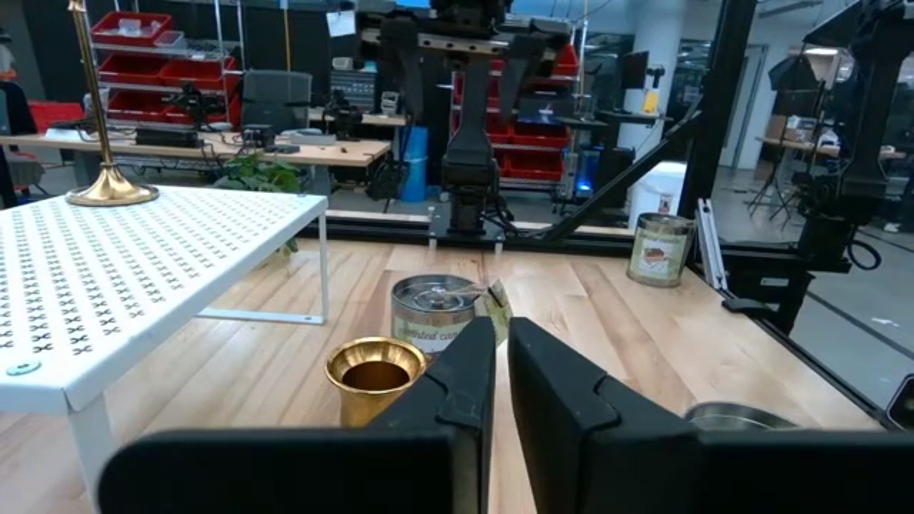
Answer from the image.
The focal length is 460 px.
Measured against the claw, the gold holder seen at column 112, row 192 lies left.
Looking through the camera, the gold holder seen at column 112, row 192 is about 39 cm away.
